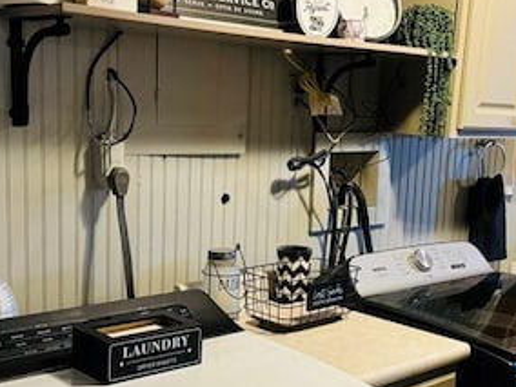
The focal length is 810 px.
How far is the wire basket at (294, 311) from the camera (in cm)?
223.2
